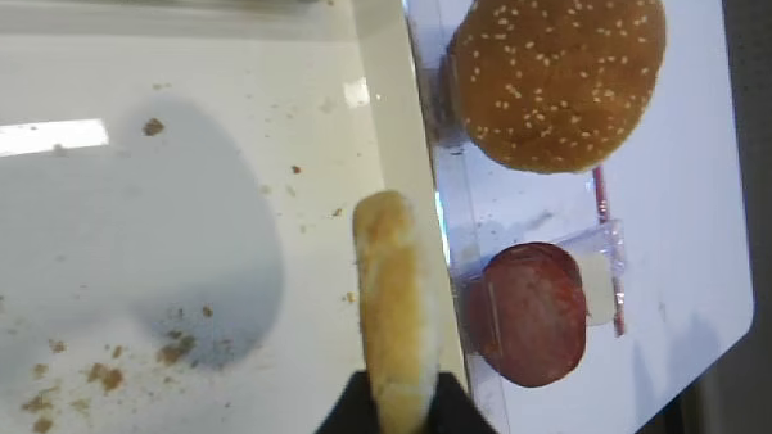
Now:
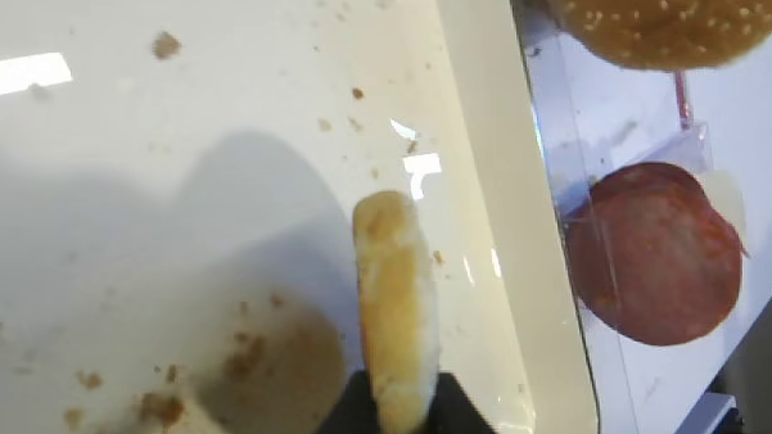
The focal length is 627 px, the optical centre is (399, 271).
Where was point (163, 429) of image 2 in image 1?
[105, 392]
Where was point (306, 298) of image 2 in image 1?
[231, 313]
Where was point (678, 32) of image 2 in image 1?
[541, 145]
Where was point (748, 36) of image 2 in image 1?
[591, 152]
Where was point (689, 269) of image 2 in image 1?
[549, 327]
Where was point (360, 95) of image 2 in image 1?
[297, 171]
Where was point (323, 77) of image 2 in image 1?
[266, 153]
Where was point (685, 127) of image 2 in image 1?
[602, 222]
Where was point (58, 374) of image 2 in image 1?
[34, 338]
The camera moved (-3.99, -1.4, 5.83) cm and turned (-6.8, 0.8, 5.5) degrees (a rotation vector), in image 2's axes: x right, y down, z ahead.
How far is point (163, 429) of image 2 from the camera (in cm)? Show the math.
Match in image 1: (105, 392)
Lens distortion: small
Without the rotation = (105, 392) rotated by (6.8, -0.8, -5.5) degrees = (109, 344)
Disparity in y = 344 - 429 = -85 px
Pixels from centre = 344 - 271 = 73 px
Depth = (focal length · move down - pixels from centre · move ahead) / disparity = (627 · (-1.4) - 73 · 5.83) / (-85) = (-877.8 - 425.59) / (-85) = -1303.39 / (-85) = 15.3 cm
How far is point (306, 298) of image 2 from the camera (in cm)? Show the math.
Match in image 1: (231, 313)
Lens distortion: small
Without the rotation = (231, 313) rotated by (6.8, -0.8, -5.5) degrees = (223, 255)
Disparity in x = 223 - 306 = -83 px
Pixels from centre = 223 - 399 = -176 px
Depth = (focal length · move right - pixels from centre · move ahead) / disparity = (627 · (-3.99) - (-176) · 5.83) / (-83) = (-2501.73 - (-1026.08)) / (-83) = -1475.65 / (-83) = 17.8 cm
